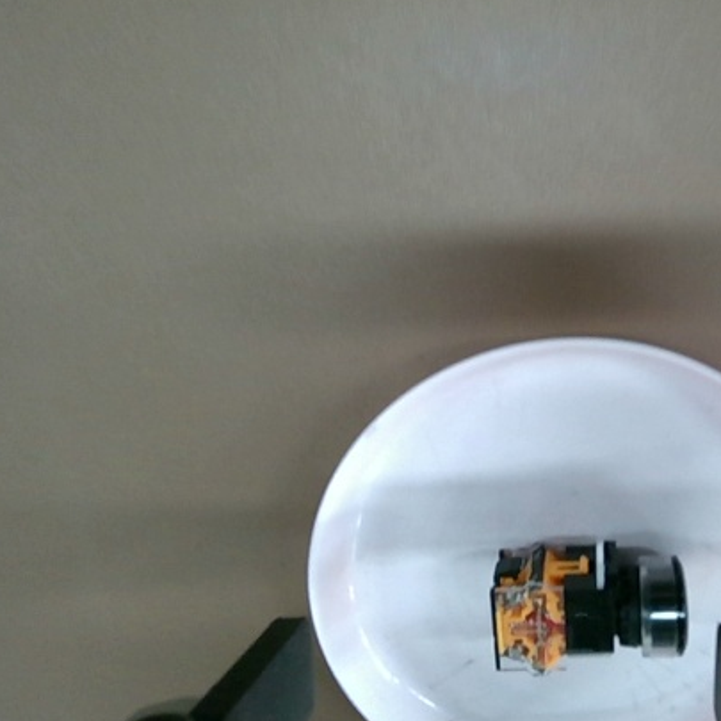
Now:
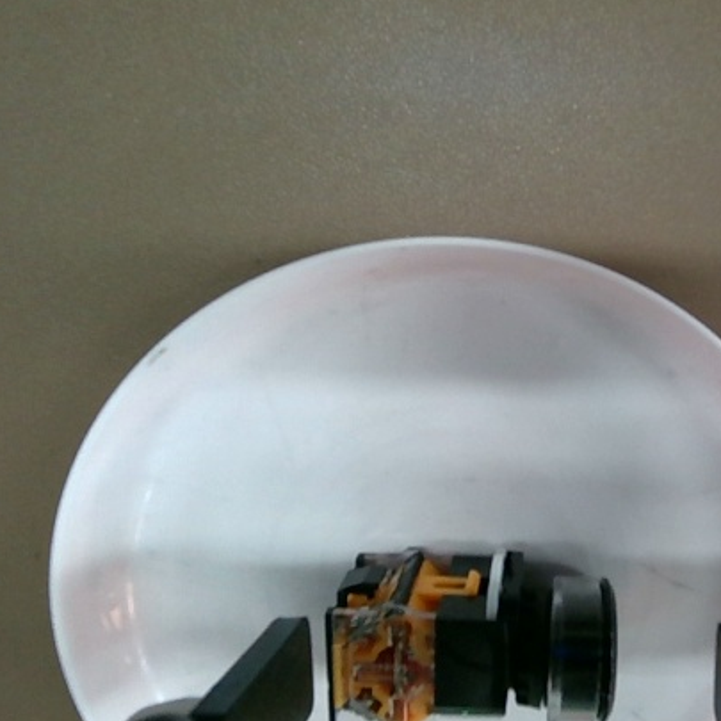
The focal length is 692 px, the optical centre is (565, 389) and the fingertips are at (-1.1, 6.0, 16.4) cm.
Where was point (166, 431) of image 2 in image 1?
[370, 478]
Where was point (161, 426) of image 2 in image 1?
[367, 475]
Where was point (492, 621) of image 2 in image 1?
[600, 590]
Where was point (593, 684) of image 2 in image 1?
[673, 629]
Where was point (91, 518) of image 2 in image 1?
[328, 540]
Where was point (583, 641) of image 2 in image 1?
[663, 600]
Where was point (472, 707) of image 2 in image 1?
[591, 649]
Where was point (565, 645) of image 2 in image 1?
[651, 603]
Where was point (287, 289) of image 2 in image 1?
[445, 381]
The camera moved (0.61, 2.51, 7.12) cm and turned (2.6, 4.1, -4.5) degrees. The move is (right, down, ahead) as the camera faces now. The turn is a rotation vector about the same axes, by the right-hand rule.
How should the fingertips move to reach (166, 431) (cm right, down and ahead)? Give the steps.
Match in image 1: (370, 478)
Lens distortion: small
Without the rotation = (370, 478) rotated by (-2.6, -4.1, 4.5) degrees = (306, 495)
Shift in x = 306 - 166 = 140 px
Pixels from centre = 306 - 565 = -259 px
Depth = (focal length * move right - pixels from centre * move ahead) / shift = (692 * 0.61 - (-259) * 7.12) / 140 = (422.12 - (-1844.08)) / 140 = 2266.2 / 140 = 16.2 cm
Right of the camera = (x - centre x) * depth / focal length = (166 - 565) * 16.2 / 692 = -9.3 cm
Down from the camera = (y - centre y) * depth / focal length = (431 - 389) * 16.2 / 692 = 1.0 cm
From the fingertips = (right, down, depth) - fingertips = (-9.3, 1.0, 16.2) - (-1.1, 6.0, 16.4) = (-8.2, -5.0, -0.2) cm
If I closed now, would that point be between the fingertips? no
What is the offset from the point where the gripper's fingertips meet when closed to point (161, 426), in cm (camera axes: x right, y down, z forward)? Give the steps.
Match in image 1: (367, 475)
Lens distortion: small
Without the rotation = (367, 475) rotated by (-2.6, -4.1, 4.5) degrees = (303, 491)
Shift in x = 303 - 161 = 142 px
Pixels from centre = 303 - 565 = -262 px
Depth = (focal length * move right - pixels from centre * move ahead) / shift = (692 * 0.61 - (-262) * 7.12) / 142 = (422.12 - (-1865.44)) / 142 = 2287.56 / 142 = 16.1 cm
Right of the camera = (x - centre x) * depth / focal length = (161 - 565) * 16.1 / 692 = -9.4 cm
Down from the camera = (y - centre y) * depth / focal length = (426 - 389) * 16.1 / 692 = 0.9 cm
From the fingertips = (right, down, depth) - fingertips = (-9.4, 0.9, 16.1) - (-1.1, 6.0, 16.4) = (-8.3, -5.1, -0.3) cm
If I closed now, would that point be between the fingertips? no
